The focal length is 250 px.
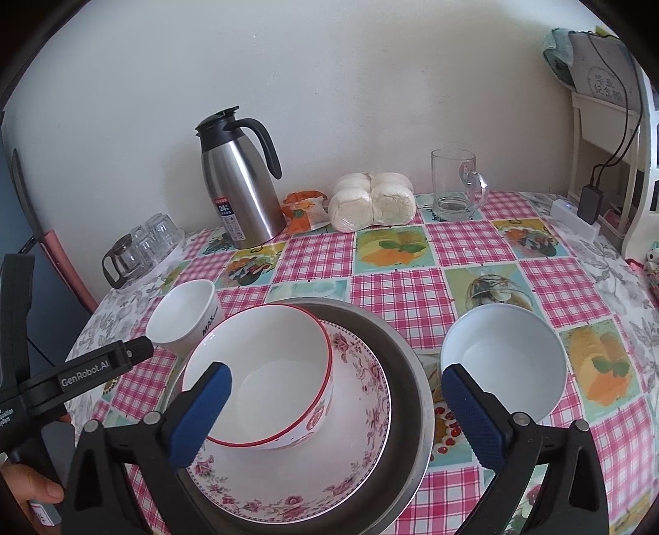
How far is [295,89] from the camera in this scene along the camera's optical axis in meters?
0.403

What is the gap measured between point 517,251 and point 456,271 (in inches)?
4.55

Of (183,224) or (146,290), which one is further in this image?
(183,224)

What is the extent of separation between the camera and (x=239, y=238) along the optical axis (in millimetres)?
471

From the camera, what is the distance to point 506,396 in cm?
16.2

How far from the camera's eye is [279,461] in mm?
156

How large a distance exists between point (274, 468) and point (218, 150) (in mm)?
469

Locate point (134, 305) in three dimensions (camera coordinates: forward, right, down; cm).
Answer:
(44.6, -45.8, 3.5)

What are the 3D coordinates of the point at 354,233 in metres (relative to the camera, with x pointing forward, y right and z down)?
(0.431, 0.034, -0.098)

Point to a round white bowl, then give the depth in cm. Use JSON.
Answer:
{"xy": [504, 362], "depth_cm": 18.3}

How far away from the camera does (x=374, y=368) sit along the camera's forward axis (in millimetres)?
182

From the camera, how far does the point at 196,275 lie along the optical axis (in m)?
0.453

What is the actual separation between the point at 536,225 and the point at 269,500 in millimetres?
536

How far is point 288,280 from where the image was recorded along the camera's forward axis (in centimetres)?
37.4

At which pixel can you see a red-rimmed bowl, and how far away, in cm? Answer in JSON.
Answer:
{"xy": [263, 371], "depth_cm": 21.9}

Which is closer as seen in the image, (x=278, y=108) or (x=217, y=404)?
(x=217, y=404)

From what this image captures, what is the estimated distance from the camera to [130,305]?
45.2 centimetres

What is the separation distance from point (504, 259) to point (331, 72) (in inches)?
18.70

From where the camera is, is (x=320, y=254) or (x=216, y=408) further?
(x=320, y=254)
